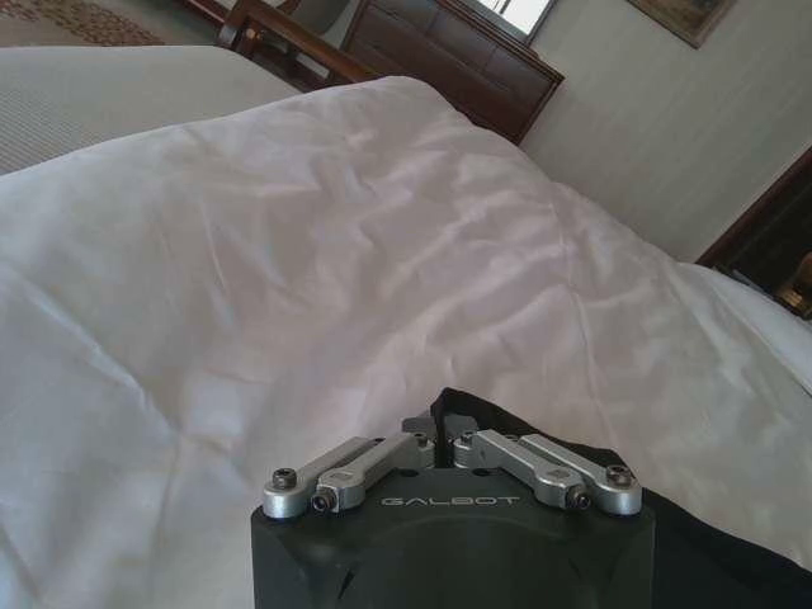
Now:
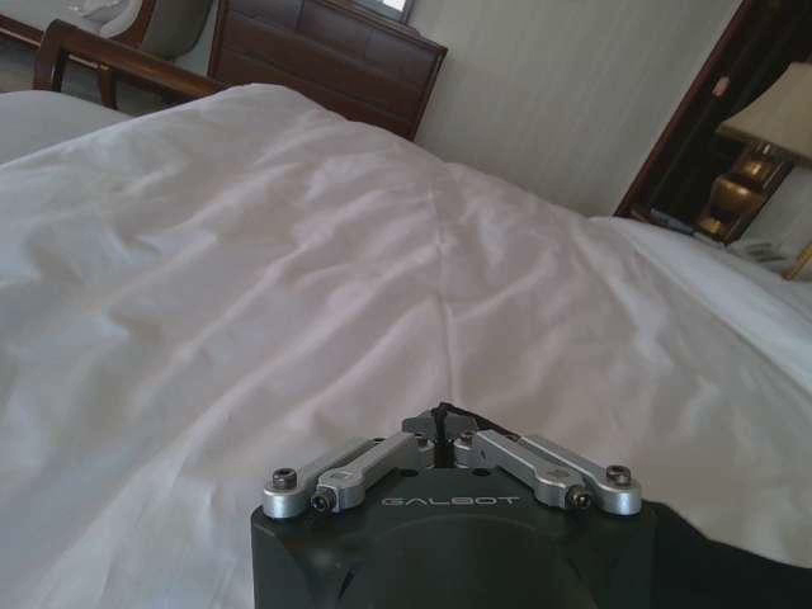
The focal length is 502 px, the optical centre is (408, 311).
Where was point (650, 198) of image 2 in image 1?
[734, 257]
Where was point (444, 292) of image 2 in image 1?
[571, 283]
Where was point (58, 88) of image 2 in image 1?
[234, 47]
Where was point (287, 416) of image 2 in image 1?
[478, 332]
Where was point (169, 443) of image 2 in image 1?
[405, 325]
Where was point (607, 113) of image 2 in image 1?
[704, 169]
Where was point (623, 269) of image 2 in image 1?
[711, 310]
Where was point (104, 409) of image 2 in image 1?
[366, 290]
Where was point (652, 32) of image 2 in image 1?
[770, 98]
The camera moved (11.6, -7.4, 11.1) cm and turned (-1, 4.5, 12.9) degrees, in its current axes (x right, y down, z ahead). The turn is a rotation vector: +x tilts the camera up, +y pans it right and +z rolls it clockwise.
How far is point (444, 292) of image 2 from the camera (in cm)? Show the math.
In image 1: (571, 283)
Lens distortion: small
Corrected for the turn = (571, 283) rotated by (1, -4.5, -12.9) degrees = (518, 244)
Disparity in x = 518 − 444 = 74 px
Pixels from centre = 518 − 408 = 110 px
Depth = (focal length × move right − pixels from centre × move ahead) ÷ disparity = (502 × 11.6 − 110 × 11.1) ÷ 74 = (5823.2 − 1221) ÷ 74 = 4602.2 ÷ 74 = 62.2 cm
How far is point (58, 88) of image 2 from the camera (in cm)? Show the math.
In image 1: (234, 47)
Lens distortion: small
Corrected for the turn = (234, 47) rotated by (1, -4.5, -12.9) degrees = (128, 78)
Disparity in x = 128 − 58 = 70 px
Pixels from centre = 128 − 408 = -280 px
Depth = (focal length × move right − pixels from centre × move ahead) ÷ disparity = (502 × 11.6 − (-280) × 11.1) ÷ 70 = (5823.2 − (-3108)) ÷ 70 = 8931.2 ÷ 70 = 127.6 cm
